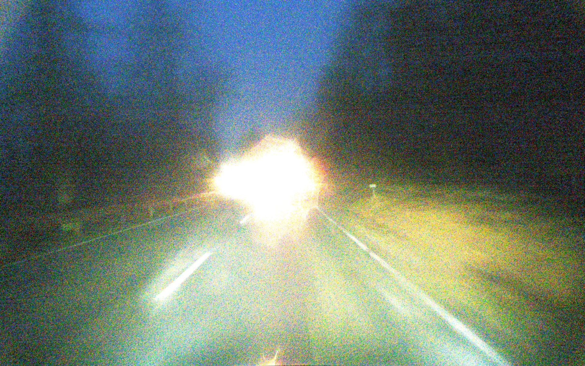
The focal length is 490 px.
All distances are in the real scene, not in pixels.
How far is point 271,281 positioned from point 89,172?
15501 millimetres

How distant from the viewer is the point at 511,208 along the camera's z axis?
13.2m

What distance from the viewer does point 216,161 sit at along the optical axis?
2381 inches

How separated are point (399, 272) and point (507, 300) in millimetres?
2583

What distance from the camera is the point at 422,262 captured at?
28.1 feet

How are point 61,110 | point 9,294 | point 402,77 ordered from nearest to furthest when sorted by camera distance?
point 9,294
point 61,110
point 402,77

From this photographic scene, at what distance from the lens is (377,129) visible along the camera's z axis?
3892 cm

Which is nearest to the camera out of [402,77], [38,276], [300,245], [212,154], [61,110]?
[38,276]

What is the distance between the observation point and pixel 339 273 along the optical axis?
28.0 feet

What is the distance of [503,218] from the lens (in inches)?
466

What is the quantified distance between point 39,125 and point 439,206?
53.1 ft

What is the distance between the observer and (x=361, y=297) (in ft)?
22.4

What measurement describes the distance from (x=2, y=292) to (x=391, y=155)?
3090 cm

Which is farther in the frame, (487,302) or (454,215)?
(454,215)

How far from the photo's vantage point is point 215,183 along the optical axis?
6065 centimetres

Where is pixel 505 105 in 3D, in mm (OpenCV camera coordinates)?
(8292, -2835, 19622)

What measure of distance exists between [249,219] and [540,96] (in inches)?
487

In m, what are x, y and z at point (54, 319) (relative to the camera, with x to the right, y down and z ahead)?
(-2.91, 1.59, 5.90)

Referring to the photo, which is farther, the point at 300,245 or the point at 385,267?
the point at 300,245

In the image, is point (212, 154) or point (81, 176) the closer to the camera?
point (81, 176)

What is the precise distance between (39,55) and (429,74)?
15.6m

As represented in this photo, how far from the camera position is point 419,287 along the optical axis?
7379mm

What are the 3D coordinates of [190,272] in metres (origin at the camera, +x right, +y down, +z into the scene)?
(-1.83, 1.52, 8.46)
